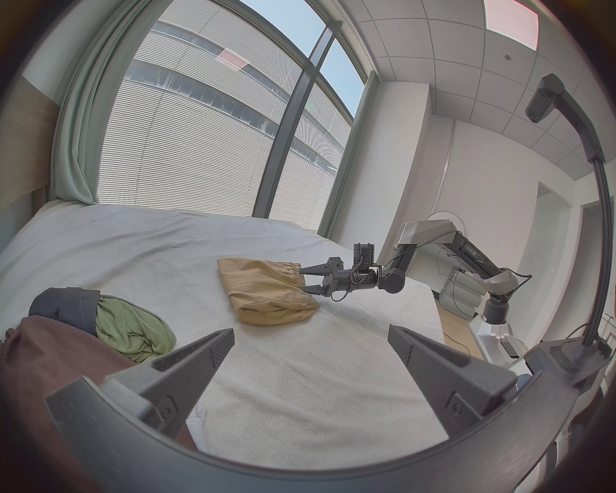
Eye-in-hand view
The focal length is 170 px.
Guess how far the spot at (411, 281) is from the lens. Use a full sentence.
The distance between the lens and the spot at (411, 281) is 1.02 m.
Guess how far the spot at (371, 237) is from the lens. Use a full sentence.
The distance between the lens and the spot at (371, 237) is 2.09 m.
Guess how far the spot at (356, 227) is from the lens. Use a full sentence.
The distance between the lens and the spot at (356, 227) is 2.17 m.
